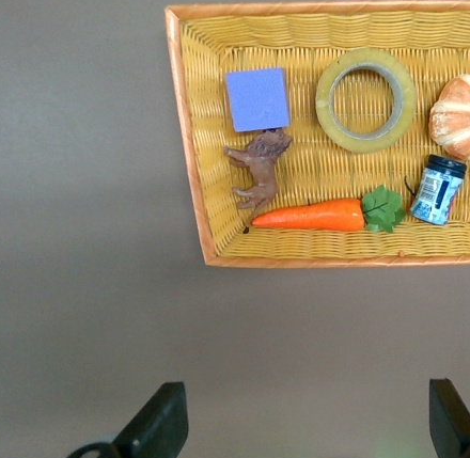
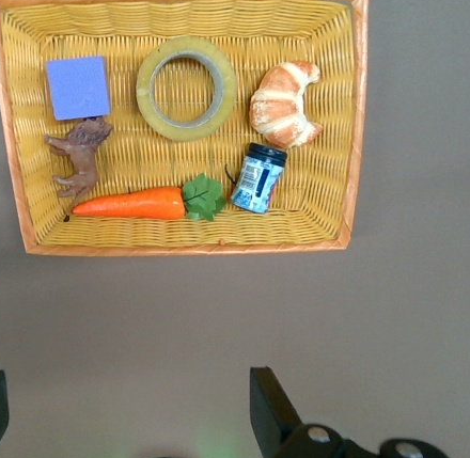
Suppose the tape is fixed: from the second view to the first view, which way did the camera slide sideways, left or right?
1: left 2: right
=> 1
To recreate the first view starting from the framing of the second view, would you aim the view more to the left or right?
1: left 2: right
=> 1
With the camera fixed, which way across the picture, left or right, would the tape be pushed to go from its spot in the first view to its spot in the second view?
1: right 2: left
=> 2
